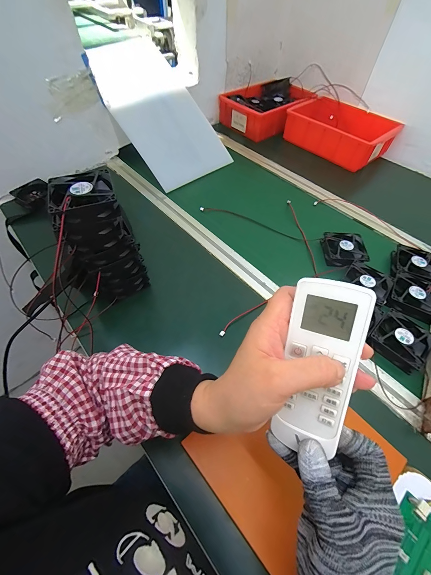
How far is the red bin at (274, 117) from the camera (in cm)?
86.6
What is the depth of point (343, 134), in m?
0.738
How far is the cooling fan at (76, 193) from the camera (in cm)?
33.3
